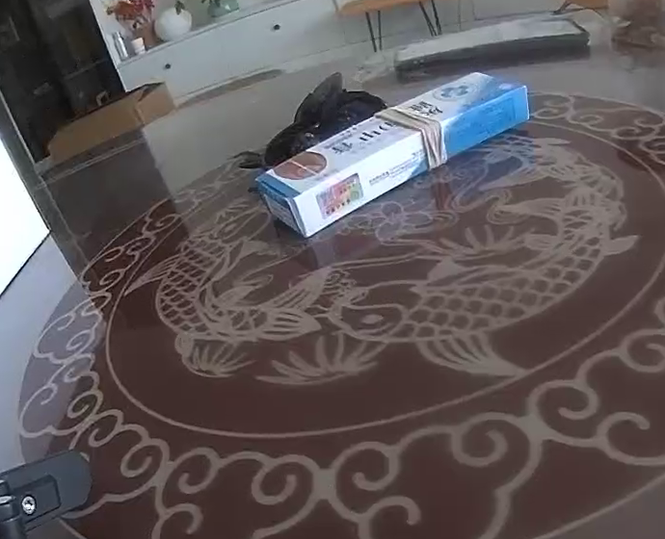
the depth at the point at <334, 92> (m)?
0.343 m.
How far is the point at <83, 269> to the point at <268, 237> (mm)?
137 mm.
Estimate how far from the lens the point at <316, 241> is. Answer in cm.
26.6 cm.
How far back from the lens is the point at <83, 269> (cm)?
34.5 cm.
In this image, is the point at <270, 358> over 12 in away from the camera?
No.
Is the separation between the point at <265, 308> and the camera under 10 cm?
No.
